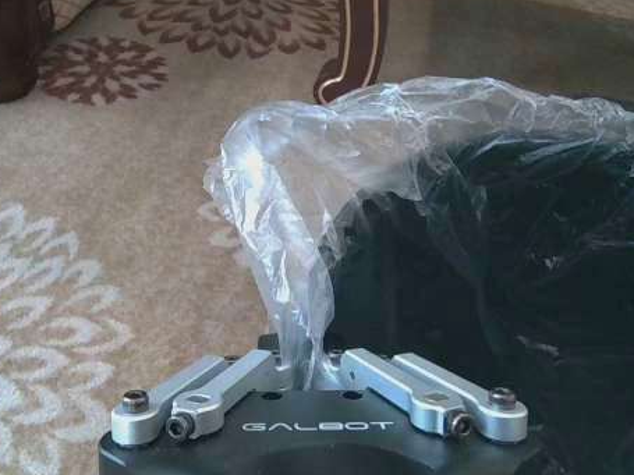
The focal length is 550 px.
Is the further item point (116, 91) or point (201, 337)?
point (116, 91)

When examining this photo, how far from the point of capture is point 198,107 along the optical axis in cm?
88.3

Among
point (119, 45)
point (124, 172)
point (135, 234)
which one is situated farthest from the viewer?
point (119, 45)

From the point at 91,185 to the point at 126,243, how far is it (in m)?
0.119

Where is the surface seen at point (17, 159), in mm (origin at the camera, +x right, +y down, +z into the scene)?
(-425, -110, 741)

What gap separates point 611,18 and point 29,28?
1.284m

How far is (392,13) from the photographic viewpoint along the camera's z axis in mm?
1219

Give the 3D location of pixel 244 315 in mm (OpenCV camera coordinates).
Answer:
(-83, 88, 622)

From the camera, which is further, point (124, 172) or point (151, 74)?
point (151, 74)

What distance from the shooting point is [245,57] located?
1010 millimetres

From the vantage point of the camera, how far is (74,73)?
2.968 ft

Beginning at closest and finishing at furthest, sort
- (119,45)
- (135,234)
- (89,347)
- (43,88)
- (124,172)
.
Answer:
(89,347)
(135,234)
(124,172)
(43,88)
(119,45)

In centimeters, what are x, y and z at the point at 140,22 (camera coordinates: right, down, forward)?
(-35.1, -42.6, 105.0)

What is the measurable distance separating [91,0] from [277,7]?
38.9 centimetres

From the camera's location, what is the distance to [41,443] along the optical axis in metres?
0.494

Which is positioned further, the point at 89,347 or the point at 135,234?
the point at 135,234

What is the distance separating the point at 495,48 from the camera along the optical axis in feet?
3.828

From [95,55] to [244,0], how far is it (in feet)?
1.244

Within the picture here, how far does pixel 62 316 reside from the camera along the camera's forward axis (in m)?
0.585

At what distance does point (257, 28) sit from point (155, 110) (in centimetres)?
34.7

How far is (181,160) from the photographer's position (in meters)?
0.788

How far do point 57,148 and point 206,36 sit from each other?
0.414m

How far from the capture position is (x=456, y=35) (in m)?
1.181
